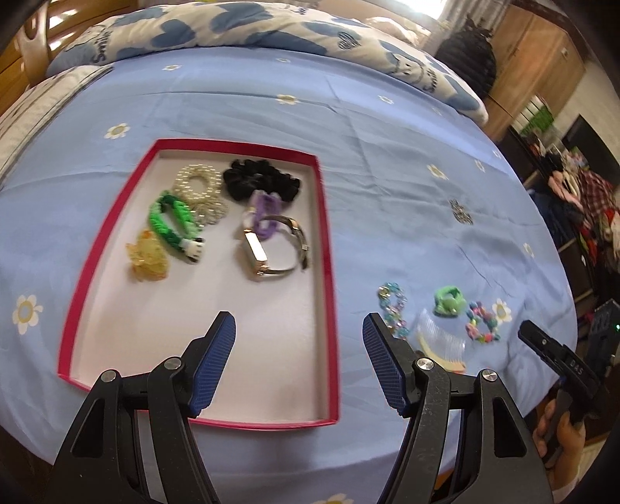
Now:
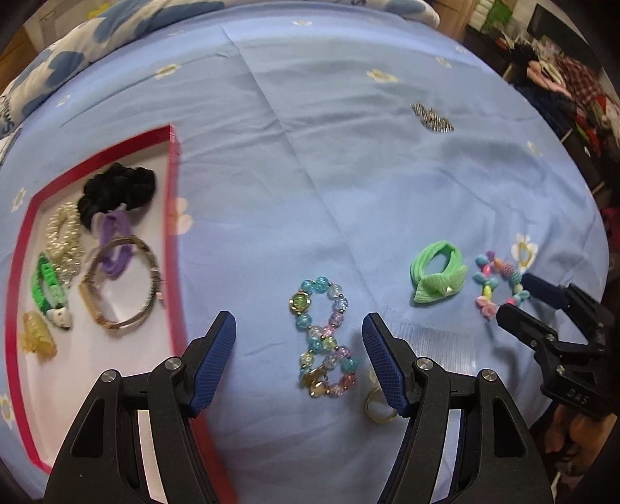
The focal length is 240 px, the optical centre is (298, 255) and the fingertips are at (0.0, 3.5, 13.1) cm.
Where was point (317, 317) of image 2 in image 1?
[391, 302]
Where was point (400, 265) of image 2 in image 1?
[431, 291]
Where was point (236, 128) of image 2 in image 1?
[349, 178]
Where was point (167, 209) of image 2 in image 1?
[320, 214]
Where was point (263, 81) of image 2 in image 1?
[366, 150]
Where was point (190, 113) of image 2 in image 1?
[315, 150]
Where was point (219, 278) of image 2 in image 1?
[342, 266]
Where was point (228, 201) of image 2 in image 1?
[345, 224]
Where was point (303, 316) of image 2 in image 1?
[386, 299]
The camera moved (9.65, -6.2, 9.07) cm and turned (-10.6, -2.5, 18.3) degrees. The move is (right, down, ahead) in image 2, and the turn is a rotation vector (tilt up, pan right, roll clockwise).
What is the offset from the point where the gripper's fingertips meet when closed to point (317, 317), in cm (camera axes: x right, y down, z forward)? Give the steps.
In image 1: (391, 302)
Lens distortion: small
With the camera's turn undone = (391, 302) rotated by (10.6, 2.5, -18.3) degrees = (406, 225)
Shift in y = 225 − 317 = -92 px
Pixels from centre = 225 − 255 = -30 px
Depth = (focal length × move down − pixels from centre × move ahead) ÷ shift = (240 × (-6.2) − (-30) × 9.07) ÷ (-92) = (-1488 − (-272.1)) ÷ (-92) = -1215.9 ÷ (-92) = 13.2 cm
Right of the camera = (x − centre x) × depth ÷ focal length = (317 − 298) × 13.2 ÷ 240 = 1.0 cm
Down from the camera = (y − centre y) × depth ÷ focal length = (317 − 255) × 13.2 ÷ 240 = 3.4 cm
Offset = (right, down, depth) − fingertips = (1.0, 3.4, 13.2) − (0.0, 3.5, 13.1) = (1.0, -0.1, 0.1) cm
Between the fingers? yes
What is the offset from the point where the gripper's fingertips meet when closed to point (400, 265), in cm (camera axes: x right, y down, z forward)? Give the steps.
In image 1: (431, 291)
Lens distortion: significant, but it mostly cancels in the depth
With the camera's turn undone = (431, 291) rotated by (10.6, 2.5, -18.3) degrees = (443, 201)
Shift in y = 201 − 265 = -64 px
Pixels from centre = 201 − 255 = -54 px
Depth = (focal length × move down − pixels from centre × move ahead) ÷ shift = (240 × (-6.2) − (-54) × 9.07) ÷ (-64) = (-1488 − (-489.78)) ÷ (-64) = -998.22 ÷ (-64) = 15.6 cm
Right of the camera ≈ 7.1 cm
Down from the camera ≈ 0.7 cm
Offset = (right, down, depth) − fingertips = (7.1, 0.7, 15.6) − (0.0, 3.5, 13.1) = (7.1, -2.8, 2.5) cm
Between the fingers? no
